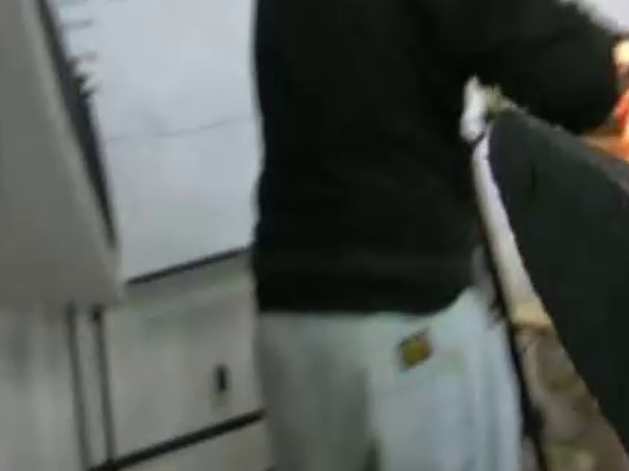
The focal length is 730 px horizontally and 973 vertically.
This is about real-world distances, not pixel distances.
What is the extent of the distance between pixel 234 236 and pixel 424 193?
185.4 centimetres

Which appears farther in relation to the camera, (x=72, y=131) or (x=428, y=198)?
(x=72, y=131)

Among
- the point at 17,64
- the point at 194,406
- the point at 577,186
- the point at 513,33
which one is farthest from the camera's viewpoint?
the point at 194,406

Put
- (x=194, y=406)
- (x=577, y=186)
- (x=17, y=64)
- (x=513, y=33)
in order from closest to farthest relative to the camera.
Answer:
(x=577, y=186)
(x=513, y=33)
(x=17, y=64)
(x=194, y=406)

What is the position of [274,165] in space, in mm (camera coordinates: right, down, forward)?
(-70, -87, 1216)

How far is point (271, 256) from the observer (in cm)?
123.5

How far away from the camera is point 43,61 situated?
145.5 centimetres

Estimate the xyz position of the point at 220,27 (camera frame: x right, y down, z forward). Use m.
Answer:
(-0.378, -0.627, 2.880)

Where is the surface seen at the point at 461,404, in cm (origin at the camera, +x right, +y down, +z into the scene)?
(20.5, 18.4, 116.2)

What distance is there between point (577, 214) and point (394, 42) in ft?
3.35

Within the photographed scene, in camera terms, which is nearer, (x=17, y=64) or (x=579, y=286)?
(x=579, y=286)

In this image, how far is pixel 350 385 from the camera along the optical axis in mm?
1154

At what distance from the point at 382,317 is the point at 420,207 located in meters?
0.14

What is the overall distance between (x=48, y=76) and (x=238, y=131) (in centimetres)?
148.8

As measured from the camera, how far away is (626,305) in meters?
0.11

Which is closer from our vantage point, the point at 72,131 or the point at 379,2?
the point at 379,2

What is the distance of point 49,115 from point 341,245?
2.398 ft

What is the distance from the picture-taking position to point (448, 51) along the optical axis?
1.13m

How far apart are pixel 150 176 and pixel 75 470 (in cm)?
94.9

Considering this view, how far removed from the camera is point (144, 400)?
2.97 metres

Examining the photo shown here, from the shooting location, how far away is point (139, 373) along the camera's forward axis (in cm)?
295.4

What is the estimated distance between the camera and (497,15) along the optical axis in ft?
3.60

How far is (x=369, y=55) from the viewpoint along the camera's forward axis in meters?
1.11
